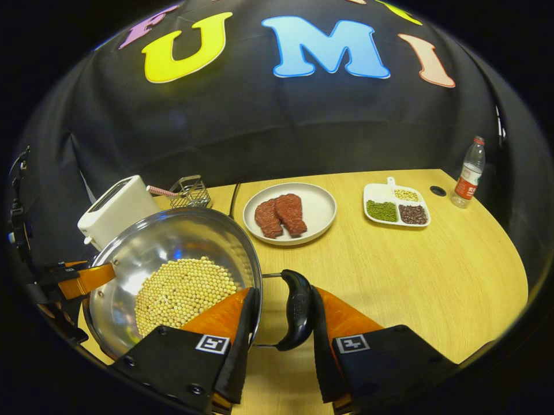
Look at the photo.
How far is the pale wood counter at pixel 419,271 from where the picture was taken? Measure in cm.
about 23.6 cm
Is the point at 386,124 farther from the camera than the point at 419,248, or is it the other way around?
the point at 386,124
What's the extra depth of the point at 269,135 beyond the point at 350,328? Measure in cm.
about 43.1 cm
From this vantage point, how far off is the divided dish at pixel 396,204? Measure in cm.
about 36.8 cm
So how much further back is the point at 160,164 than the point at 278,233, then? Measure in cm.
about 17.7 cm
